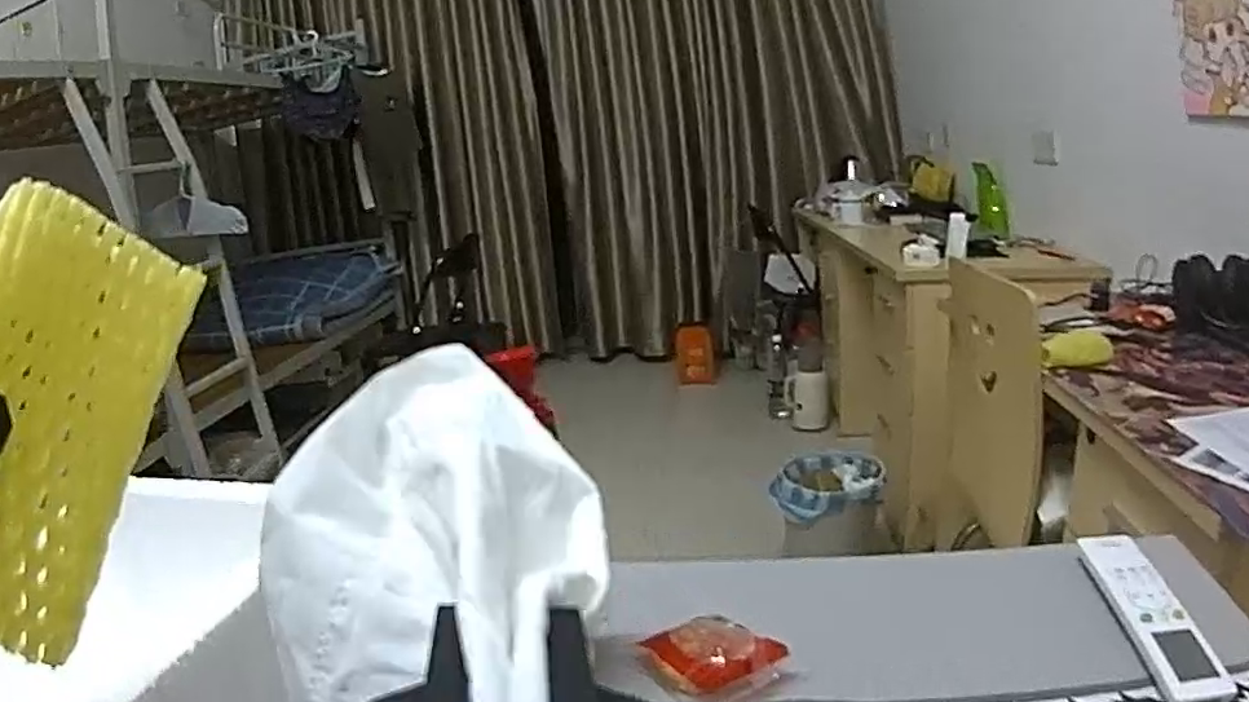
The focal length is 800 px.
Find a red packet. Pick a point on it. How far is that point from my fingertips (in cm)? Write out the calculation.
Where the fingertips would meet: at (513, 645), depth ≈ 12.9 cm
Red packet: at (715, 654), depth ≈ 41.1 cm
Ahead = object depth - fingertip depth = 41.1 - 12.9 = 28.2 cm
Right of the fingertips ≈ 11.3 cm
Down from the fingertips ≈ 8.8 cm
Total distance = √(ahead² + right² + down²) = √(28.2² + 11.3² + 8.8²) = 31.6 cm
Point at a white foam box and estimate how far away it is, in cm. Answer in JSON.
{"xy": [195, 658], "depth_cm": 23.3}
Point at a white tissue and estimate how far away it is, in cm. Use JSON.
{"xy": [441, 503], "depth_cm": 13.8}
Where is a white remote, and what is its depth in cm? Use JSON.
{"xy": [1159, 622], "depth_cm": 34.6}
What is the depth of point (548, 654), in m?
0.11
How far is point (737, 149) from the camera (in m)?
3.46
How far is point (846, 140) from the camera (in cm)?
330.9
